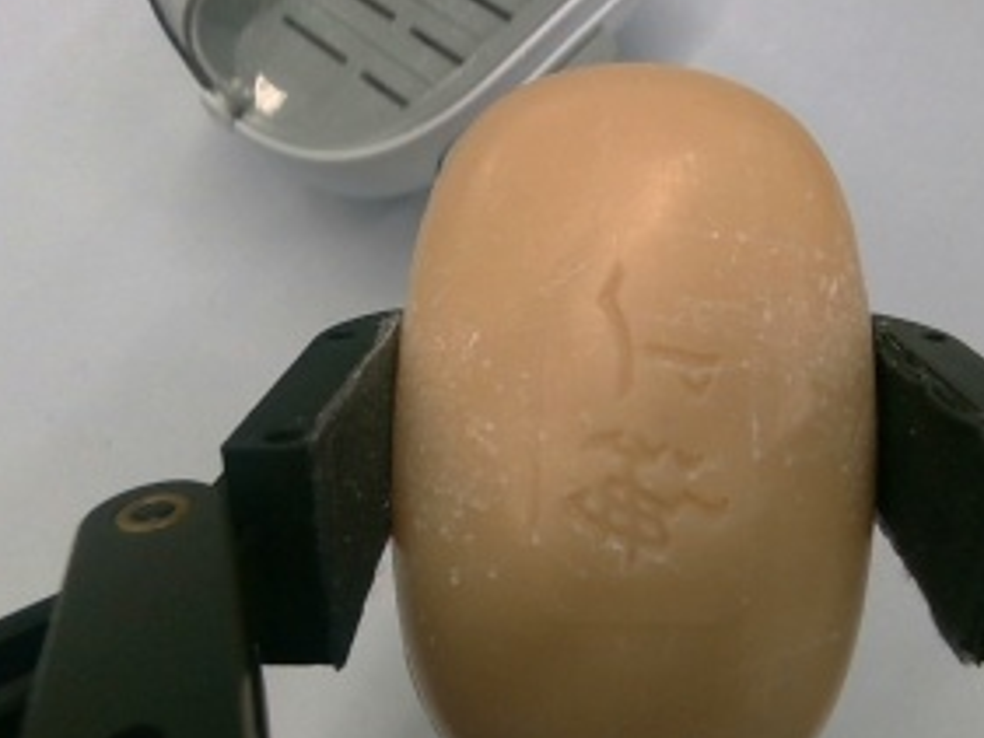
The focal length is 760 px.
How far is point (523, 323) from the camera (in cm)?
8.5
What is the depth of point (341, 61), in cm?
18.7
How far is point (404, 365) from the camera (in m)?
0.094
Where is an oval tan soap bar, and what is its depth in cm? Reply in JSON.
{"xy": [635, 386], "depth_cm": 8.1}
